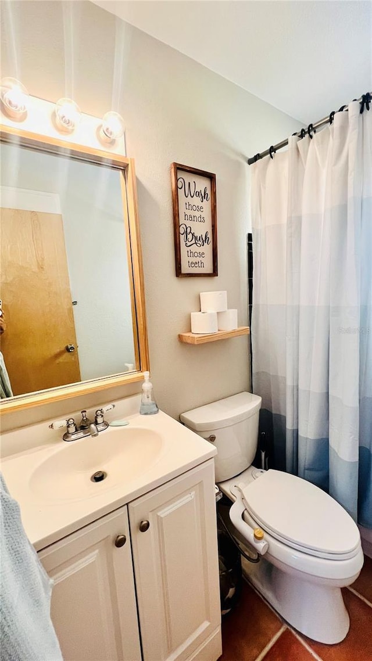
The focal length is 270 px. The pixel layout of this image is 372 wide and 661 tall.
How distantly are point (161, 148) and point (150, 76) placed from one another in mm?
274

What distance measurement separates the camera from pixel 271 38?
112 centimetres

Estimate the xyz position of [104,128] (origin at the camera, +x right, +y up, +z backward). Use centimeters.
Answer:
(-30, 75, -98)

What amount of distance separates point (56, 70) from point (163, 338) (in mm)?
1046

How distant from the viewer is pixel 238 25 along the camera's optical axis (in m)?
1.06

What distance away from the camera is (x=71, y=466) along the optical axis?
3.07 feet

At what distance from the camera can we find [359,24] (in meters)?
1.08

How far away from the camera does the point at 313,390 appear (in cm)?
131

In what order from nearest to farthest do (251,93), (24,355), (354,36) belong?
(24,355) < (354,36) < (251,93)

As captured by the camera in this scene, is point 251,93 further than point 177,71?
Yes

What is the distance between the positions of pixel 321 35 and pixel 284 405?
1.73 metres

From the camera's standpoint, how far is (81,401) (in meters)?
1.04

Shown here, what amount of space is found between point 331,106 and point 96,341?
1.87 meters

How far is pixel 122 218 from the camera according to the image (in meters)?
1.09

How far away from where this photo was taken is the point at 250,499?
1.14m

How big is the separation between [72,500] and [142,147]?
1272 millimetres

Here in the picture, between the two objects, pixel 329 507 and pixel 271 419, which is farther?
pixel 271 419

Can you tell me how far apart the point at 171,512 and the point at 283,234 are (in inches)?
53.3

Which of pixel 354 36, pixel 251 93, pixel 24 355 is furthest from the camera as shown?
pixel 251 93

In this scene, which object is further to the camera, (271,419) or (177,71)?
(271,419)

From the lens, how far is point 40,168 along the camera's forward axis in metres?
0.92

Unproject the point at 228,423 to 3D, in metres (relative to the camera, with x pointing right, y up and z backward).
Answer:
(0.20, -0.43, -1.23)

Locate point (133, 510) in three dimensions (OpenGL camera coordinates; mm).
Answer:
(-141, -487, -719)
